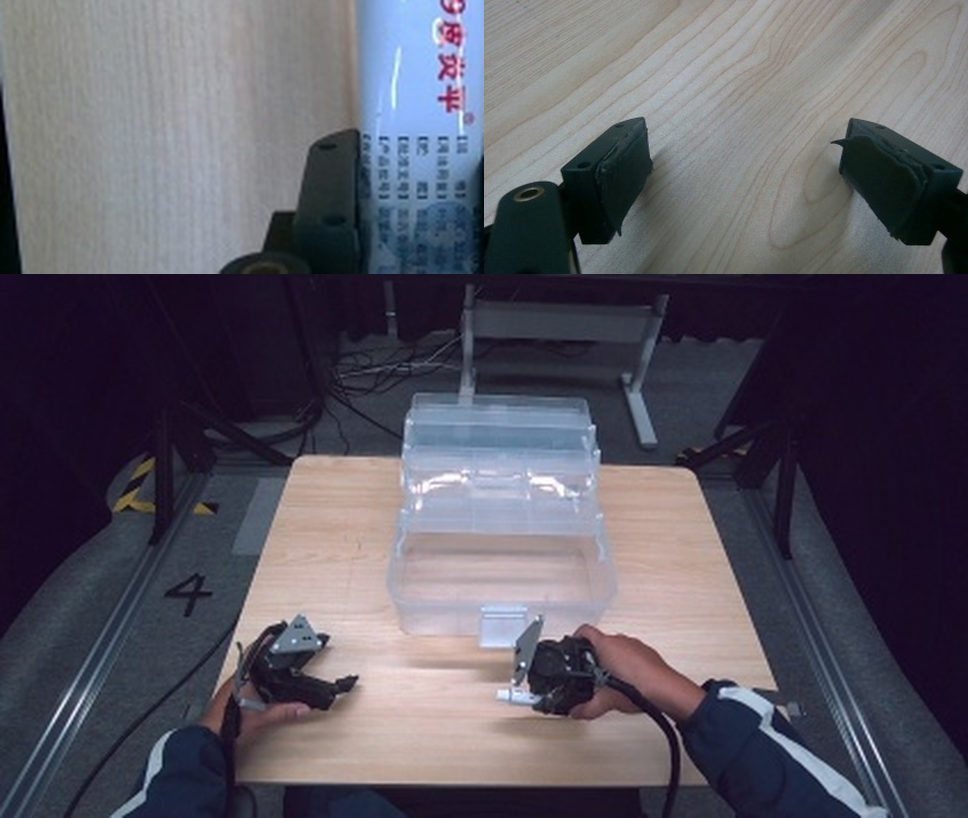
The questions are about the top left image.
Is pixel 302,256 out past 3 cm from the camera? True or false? True.
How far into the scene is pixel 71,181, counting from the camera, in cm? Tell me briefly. Along the camera's viewing axis, pixel 71,181 is 16 cm out.
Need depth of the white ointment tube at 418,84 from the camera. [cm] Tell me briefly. In camera coordinates, the white ointment tube at 418,84 has a depth of 9 cm.
